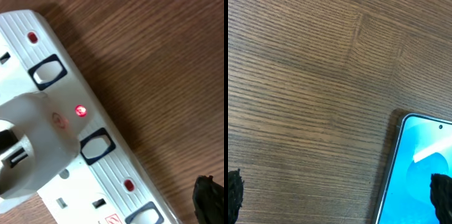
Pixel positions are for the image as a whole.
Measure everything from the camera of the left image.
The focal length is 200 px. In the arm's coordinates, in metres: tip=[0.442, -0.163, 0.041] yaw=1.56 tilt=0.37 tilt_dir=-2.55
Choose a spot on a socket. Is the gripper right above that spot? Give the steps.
Socket: at (114, 171)
Going straight down, the gripper lands at: (106, 163)
Error right in the picture: about 0.004 m
Error up in the picture: about -0.005 m
Picture right, in the arm's axes = (cos(yaw), sin(yaw)) = (cos(1.56), sin(1.56)) = (0.011, 1.000)
Picture up, in the arm's axes = (-sin(yaw), cos(yaw)) = (-1.000, 0.011)
Move = error right * picture right + error up * picture up = 0.004 * (0.011, 1.000) + (-0.005) * (-1.000, 0.011) = (0.005, 0.004) m
Goal = tip + move = (0.442, -0.163) + (0.005, 0.004) = (0.447, -0.159) m
Length of the move = sqrt(0.005^2 + 0.004^2) = 0.006 m
Lined up (within 0.02 m)? 0.006 < 0.02, so yes
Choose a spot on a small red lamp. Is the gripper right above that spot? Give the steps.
Small red lamp: at (81, 111)
Going straight down, the gripper lands at: (106, 163)
Error right in the picture: about -0.016 m
Error up in the picture: about 0.031 m
Picture right, in the arm's axes = (cos(yaw), sin(yaw)) = (cos(1.56), sin(1.56)) = (0.011, 1.000)
Picture up, in the arm's axes = (-sin(yaw), cos(yaw)) = (-1.000, 0.011)
Move = error right * picture right + error up * picture up = -0.016 * (0.011, 1.000) + 0.031 * (-1.000, 0.011) = (-0.031, -0.016) m
Goal = tip + move = (0.442, -0.163) + (-0.031, -0.016) = (0.411, -0.179) m
Length of the move = sqrt((-0.031)^2 + (-0.016)^2) = 0.035 m
Lined up (within 0.02 m)? 0.035 >= 0.02, so no
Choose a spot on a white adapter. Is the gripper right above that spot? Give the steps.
White adapter: at (34, 133)
Going straight down, the gripper lands at: (106, 163)
Error right in the picture: about -0.028 m
Error up in the picture: about 0.025 m
Picture right, in the arm's axes = (cos(yaw), sin(yaw)) = (cos(1.56), sin(1.56)) = (0.011, 1.000)
Picture up, in the arm's axes = (-sin(yaw), cos(yaw)) = (-1.000, 0.011)
Move = error right * picture right + error up * picture up = -0.028 * (0.011, 1.000) + 0.025 * (-1.000, 0.011) = (-0.025, -0.028) m
Goal = tip + move = (0.442, -0.163) + (-0.025, -0.028) = (0.417, -0.191) m
Length of the move = sqrt((-0.025)^2 + (-0.028)^2) = 0.038 m
Lined up (within 0.02 m)? 0.038 >= 0.02, so no
